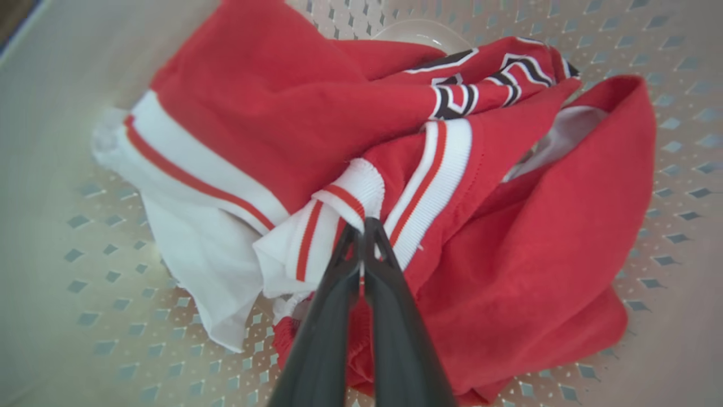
Operator: what depth is the surface at [631, 194] at
Use m. Format: JSON
Robot: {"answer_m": 0.113}
Operator: distance from camera to the red jersey near [294, 107] in m? Format: JSON
Robot: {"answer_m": 0.093}
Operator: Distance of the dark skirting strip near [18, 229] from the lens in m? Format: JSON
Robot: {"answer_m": null}
